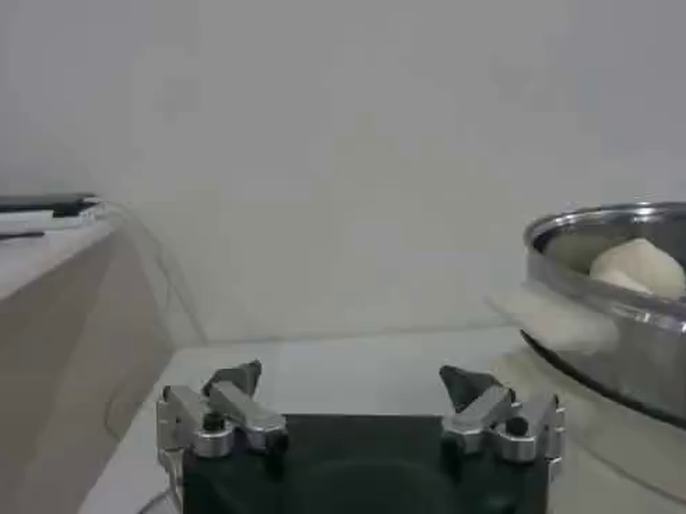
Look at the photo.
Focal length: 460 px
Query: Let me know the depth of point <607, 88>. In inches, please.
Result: 23.5 inches
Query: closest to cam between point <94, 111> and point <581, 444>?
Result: Point <581, 444>
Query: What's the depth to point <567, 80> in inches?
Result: 23.4 inches
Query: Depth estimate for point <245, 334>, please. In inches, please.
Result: 26.5 inches
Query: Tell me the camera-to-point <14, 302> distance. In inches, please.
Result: 26.2 inches
